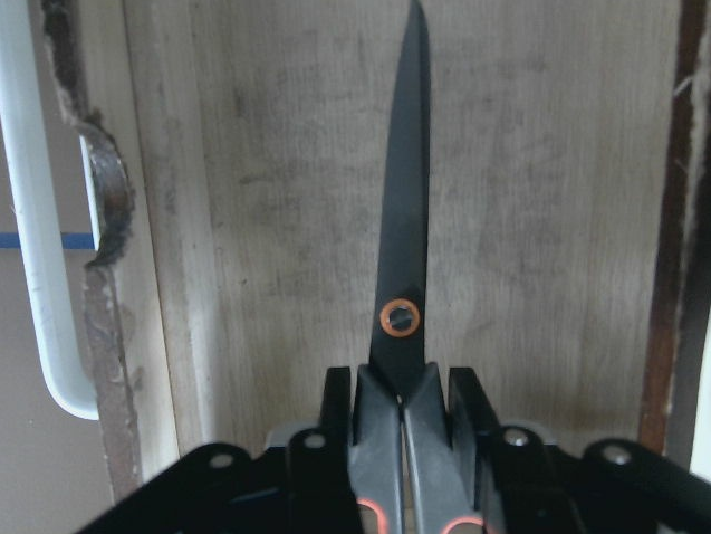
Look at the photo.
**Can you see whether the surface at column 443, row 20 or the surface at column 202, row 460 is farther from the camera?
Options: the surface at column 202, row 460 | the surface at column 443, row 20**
the surface at column 443, row 20

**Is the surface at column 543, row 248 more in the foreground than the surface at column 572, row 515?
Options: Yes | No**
No

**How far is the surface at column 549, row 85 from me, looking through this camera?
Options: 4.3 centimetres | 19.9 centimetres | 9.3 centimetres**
19.9 centimetres

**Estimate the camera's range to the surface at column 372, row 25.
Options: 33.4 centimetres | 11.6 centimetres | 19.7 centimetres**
19.7 centimetres

